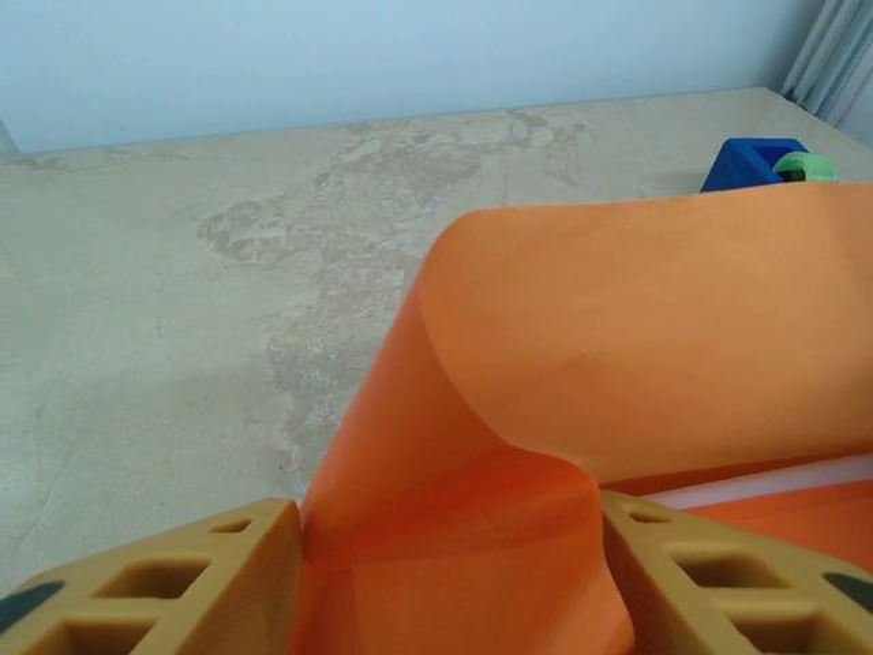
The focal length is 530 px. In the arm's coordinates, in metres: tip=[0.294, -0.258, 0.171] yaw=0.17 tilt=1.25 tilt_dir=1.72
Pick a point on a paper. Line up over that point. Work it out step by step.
Paper: pixel (614, 340)
Spot straight below the gripper: (435, 518)
Offset right in the picture ≈ 0.023 m
Offset up in the picture ≈ 0.010 m
Picture right, in the arm's axes = (cos(yaw), sin(yaw)) = (cos(0.17), sin(0.17)) = (0.986, 0.169)
Picture up, in the arm's axes = (-sin(yaw), cos(yaw)) = (-0.169, 0.986)
Move = offset right × picture right + offset up × picture up = 0.023 × (0.986, 0.169) + 0.010 × (-0.169, 0.986) = (0.021, 0.014) m
New position = tip + move = (0.294, -0.258) + (0.021, 0.014) = (0.315, -0.244) m
Length of the move = √(0.021² + 0.014²) = 0.025 m
Lined up already (within 0.02 m)? 0.025 ≥ 0.02, so no
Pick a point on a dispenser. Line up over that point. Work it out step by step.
Dispenser: pixel (759, 161)
Spot straight below the gripper: (435, 518)
Offset right in the picture ≈ 0.235 m
Offset up in the picture ≈ 0.307 m
Picture right, in the arm's axes = (cos(yaw), sin(yaw)) = (cos(0.17), sin(0.17)) = (0.986, 0.169)
Picture up, in the arm's axes = (-sin(yaw), cos(yaw)) = (-0.169, 0.986)
Move = offset right × picture right + offset up × picture up = 0.235 × (0.986, 0.169) + 0.307 × (-0.169, 0.986) = (0.180, 0.342) m
New position = tip + move = (0.294, -0.258) + (0.180, 0.342) = (0.474, 0.084) m
Length of the move = √(0.180² + 0.342²) = 0.386 m
Lined up already (within 0.02 m)? 0.386 ≥ 0.02, so no
